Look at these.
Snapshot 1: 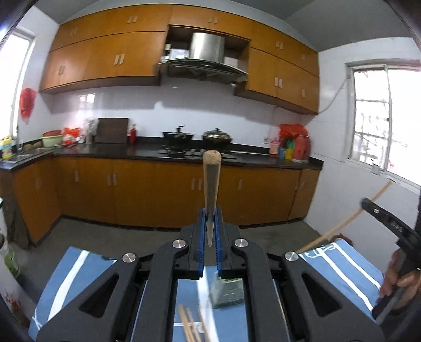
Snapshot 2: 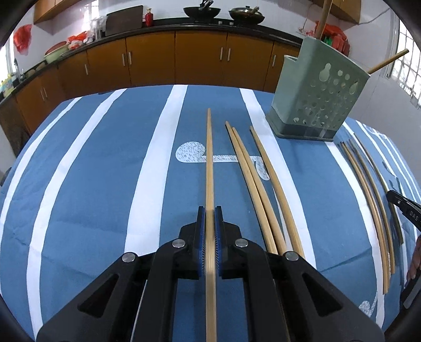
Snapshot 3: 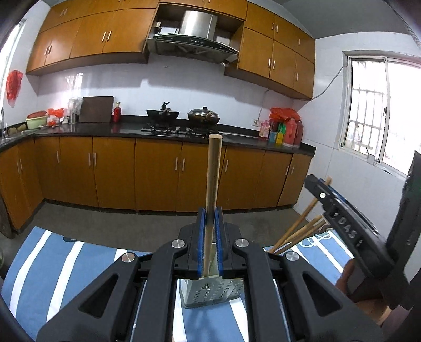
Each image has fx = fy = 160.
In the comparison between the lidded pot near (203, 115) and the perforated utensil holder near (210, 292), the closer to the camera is the perforated utensil holder.
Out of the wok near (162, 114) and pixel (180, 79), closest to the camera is the wok near (162, 114).
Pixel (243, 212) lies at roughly one hundred seventy-five centimetres from the camera.
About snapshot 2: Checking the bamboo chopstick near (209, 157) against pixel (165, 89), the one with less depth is the bamboo chopstick near (209, 157).
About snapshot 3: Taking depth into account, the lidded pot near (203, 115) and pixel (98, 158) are one hundred centimetres apart.
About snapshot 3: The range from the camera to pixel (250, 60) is one hundred thirty-two centimetres.
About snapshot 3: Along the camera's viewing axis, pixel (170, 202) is one hundred forty-four centimetres out.
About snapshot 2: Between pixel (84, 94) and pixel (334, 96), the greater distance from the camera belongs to pixel (84, 94).
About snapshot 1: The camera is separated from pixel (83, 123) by one hundred thirty-nine centimetres.
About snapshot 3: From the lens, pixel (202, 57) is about one hundred forty-two centimetres away.
